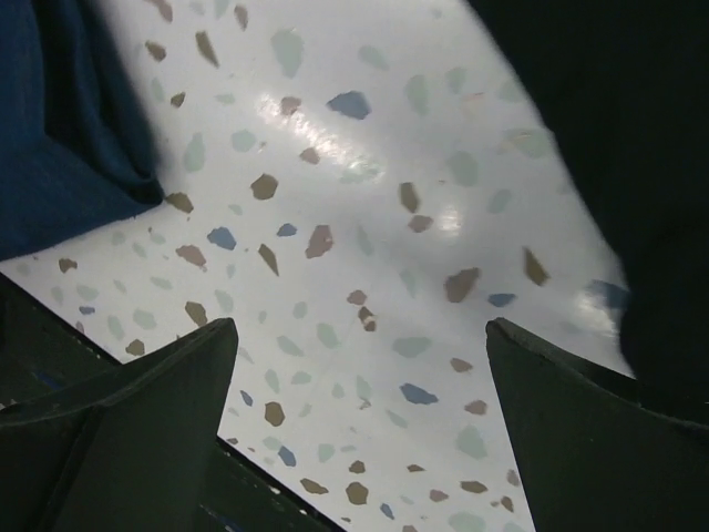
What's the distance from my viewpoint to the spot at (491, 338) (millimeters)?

about 149 millimeters

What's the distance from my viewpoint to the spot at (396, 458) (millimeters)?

about 248 millimeters

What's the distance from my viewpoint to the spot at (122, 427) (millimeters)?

about 79 millimeters

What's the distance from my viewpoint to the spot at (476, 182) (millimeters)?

about 182 millimeters

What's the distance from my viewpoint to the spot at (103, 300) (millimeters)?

about 294 millimeters

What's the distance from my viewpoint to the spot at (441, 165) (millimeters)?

about 185 millimeters

